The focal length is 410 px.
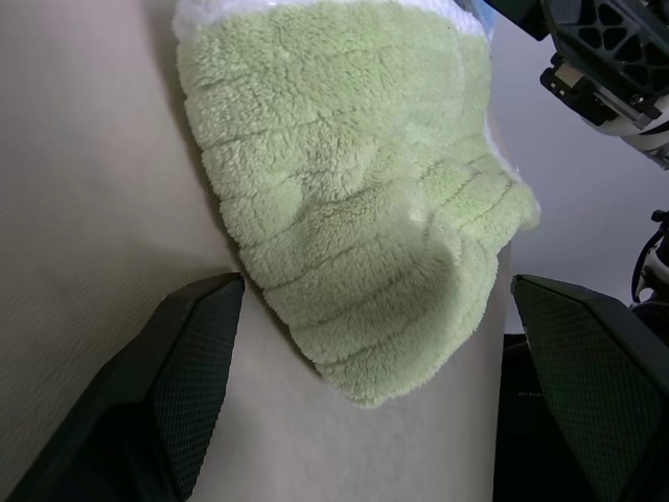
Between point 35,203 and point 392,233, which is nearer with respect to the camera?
point 35,203

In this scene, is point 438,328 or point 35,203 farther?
point 438,328

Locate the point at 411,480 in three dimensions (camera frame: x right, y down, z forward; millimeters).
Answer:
(25, 75, 136)

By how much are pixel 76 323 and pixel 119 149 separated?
1.37 inches

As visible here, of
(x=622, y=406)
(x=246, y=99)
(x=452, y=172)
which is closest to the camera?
(x=622, y=406)

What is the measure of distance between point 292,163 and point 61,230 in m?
0.046

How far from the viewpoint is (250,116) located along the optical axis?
8.6 cm

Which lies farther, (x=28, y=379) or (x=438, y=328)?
(x=438, y=328)

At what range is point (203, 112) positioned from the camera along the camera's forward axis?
0.287 ft

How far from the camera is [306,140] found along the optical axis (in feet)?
0.300

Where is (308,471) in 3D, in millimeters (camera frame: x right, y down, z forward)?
(-7, 54, 102)

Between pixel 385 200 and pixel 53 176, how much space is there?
6.9 centimetres

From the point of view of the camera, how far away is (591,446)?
0.234ft

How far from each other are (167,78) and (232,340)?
6.0 cm

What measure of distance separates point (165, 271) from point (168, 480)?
0.129 feet

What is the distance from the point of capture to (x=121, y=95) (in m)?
0.084

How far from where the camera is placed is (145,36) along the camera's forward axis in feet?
0.295

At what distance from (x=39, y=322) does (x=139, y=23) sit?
0.066 metres

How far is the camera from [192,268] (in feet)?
0.293

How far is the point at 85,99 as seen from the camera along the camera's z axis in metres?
0.079

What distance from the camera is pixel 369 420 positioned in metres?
0.125

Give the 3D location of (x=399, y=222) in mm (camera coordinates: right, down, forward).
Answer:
(16, -8, 106)

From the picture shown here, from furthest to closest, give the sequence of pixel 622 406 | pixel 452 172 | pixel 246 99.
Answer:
pixel 452 172
pixel 246 99
pixel 622 406
